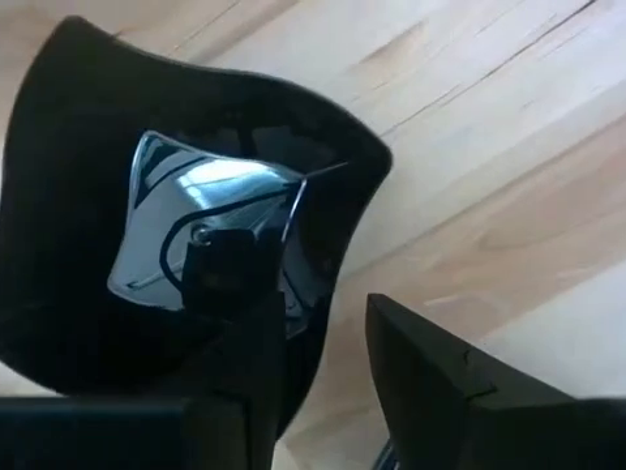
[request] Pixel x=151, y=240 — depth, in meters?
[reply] 0.104 m
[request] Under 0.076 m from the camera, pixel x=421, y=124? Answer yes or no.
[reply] no
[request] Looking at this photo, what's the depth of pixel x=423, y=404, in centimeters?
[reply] 7.4 cm
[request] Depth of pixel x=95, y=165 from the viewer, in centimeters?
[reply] 10.1 cm
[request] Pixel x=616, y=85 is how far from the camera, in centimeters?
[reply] 11.7 cm
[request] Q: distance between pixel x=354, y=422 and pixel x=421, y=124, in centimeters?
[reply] 9.3 cm
